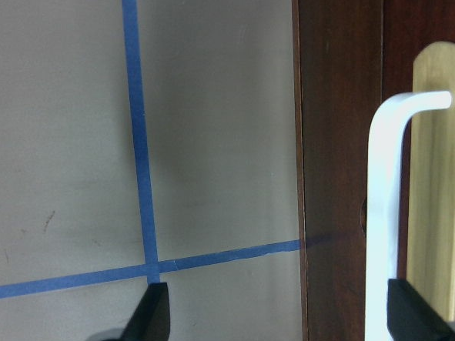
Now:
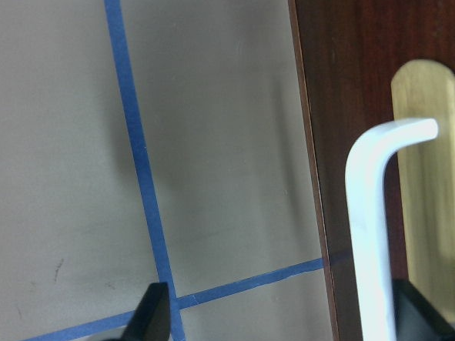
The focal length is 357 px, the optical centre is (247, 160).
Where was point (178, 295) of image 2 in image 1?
[159, 259]
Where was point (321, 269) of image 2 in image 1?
[297, 251]
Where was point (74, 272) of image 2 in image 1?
[63, 224]
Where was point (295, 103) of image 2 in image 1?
[288, 90]
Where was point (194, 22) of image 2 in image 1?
[202, 3]
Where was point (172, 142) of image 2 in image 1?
[169, 113]
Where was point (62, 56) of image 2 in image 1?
[75, 19]
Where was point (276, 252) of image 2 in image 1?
[256, 229]
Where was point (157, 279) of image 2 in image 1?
[141, 241]
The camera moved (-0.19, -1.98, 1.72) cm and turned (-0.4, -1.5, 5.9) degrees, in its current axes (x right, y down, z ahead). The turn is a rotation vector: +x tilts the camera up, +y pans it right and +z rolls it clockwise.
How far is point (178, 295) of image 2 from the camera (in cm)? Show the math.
In image 1: (159, 259)
Lens distortion: small
Without the rotation = (159, 259) rotated by (0.4, 1.5, -5.9) degrees = (179, 264)
Parallax in y = 264 - 295 = -31 px
Pixels from centre = 264 - 160 = 104 px
Depth = (focal length * move down - pixels from centre * move ahead) / parallax = (357 * (-1.98) - 104 * 1.72) / (-31) = (-706.86 - 178.88) / (-31) = -885.74 / (-31) = 28.6 cm
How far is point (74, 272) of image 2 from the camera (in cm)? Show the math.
In image 1: (63, 224)
Lens distortion: small
Without the rotation = (63, 224) rotated by (0.4, 1.5, -5.9) degrees = (82, 238)
Parallax in y = 238 - 272 = -34 px
Pixels from centre = 238 - 160 = 78 px
Depth = (focal length * move down - pixels from centre * move ahead) / parallax = (357 * (-1.98) - 78 * 1.72) / (-34) = (-706.86 - 134.16) / (-34) = -841.02 / (-34) = 24.7 cm
